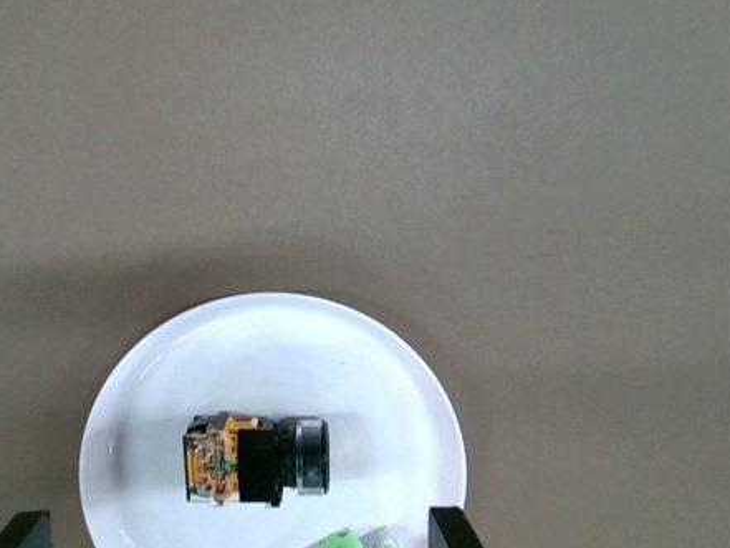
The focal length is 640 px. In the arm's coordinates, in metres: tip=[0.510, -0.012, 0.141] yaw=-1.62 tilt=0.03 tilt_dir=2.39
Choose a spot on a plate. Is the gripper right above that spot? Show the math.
Plate: pixel (268, 355)
Going straight down, the gripper lands at: (262, 367)
Gap right in the picture ≈ 0.004 m
Gap up in the picture ≈ 0.006 m
Picture right, in the arm's axes = (cos(yaw), sin(yaw)) = (cos(-1.62), sin(-1.62)) = (-0.049, -0.999)
Picture up, in the arm's axes = (-sin(yaw), cos(yaw)) = (0.999, -0.049)
Move = gap right · picture right + gap up · picture up = 0.004 · (-0.049, -0.999) + 0.006 · (0.999, -0.049) = (0.006, -0.004) m
Target = tip + move = (0.510, -0.012) + (0.006, -0.004) = (0.516, -0.016) m
Distance to move = √(0.006² + (-0.004)²) = 0.007 m
Lined up (within 0.02 m)? 0.007 < 0.02, so yes
